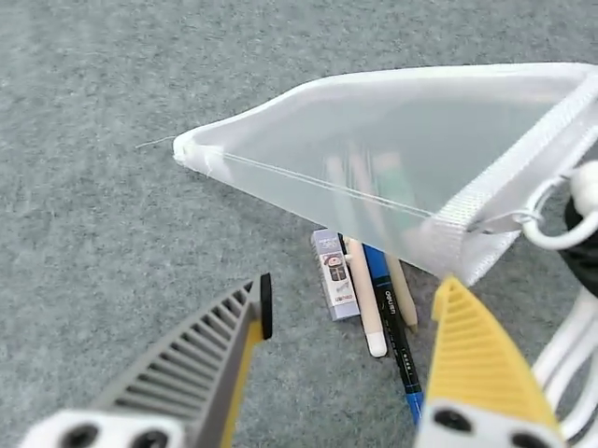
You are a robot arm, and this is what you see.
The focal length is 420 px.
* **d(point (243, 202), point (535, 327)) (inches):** 8.7
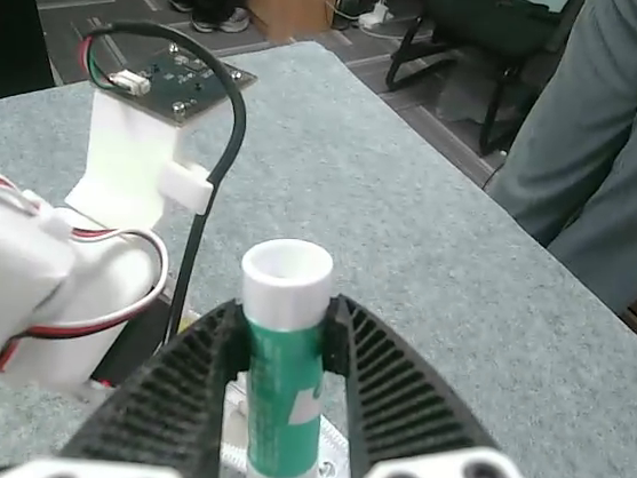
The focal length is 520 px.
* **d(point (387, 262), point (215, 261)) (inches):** 6.1
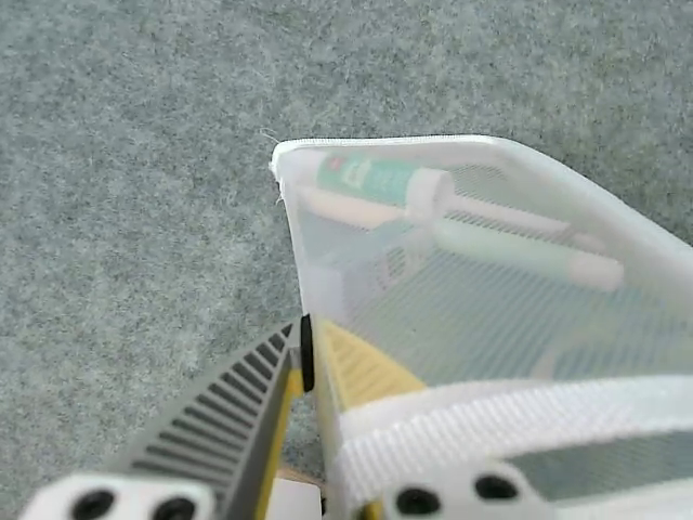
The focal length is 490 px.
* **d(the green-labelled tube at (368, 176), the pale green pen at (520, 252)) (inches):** 2.7
